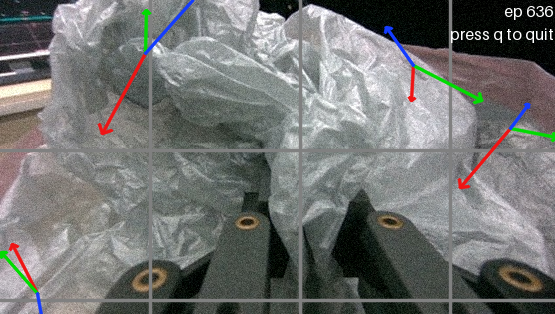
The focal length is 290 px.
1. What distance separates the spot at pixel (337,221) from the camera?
8.0 centimeters.
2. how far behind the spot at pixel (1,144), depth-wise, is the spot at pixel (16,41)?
19.3 centimeters.
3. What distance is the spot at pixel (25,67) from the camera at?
137.3 centimeters.
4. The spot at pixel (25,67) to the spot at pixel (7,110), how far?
39.7 centimeters.
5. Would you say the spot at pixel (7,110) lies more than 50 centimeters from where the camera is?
Yes.
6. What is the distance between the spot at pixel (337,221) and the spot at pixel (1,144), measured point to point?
154.7 centimeters.
